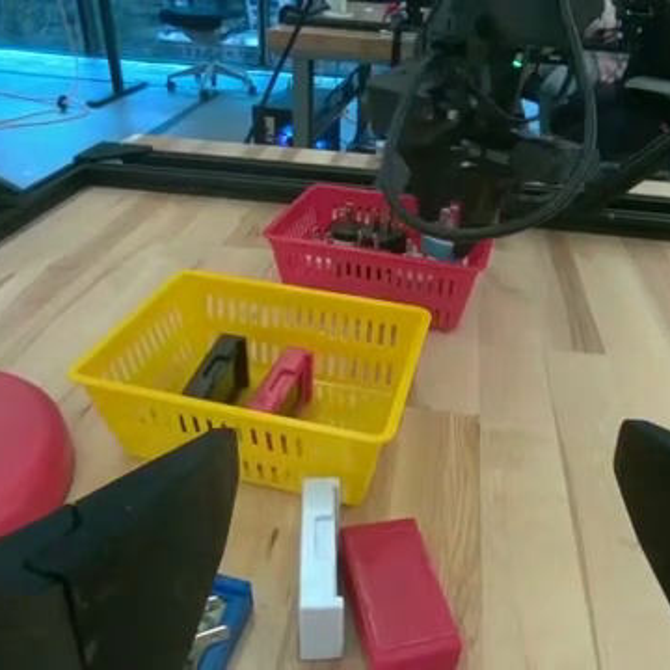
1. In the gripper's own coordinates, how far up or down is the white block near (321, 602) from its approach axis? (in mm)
103 millimeters down.
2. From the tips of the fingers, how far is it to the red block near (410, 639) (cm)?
14.2 centimeters.
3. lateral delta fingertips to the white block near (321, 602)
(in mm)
31 millimeters left.
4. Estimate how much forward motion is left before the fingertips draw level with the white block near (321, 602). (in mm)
70 millimeters.
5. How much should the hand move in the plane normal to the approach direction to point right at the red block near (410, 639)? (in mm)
1 millimeter right; 122 millimeters down.
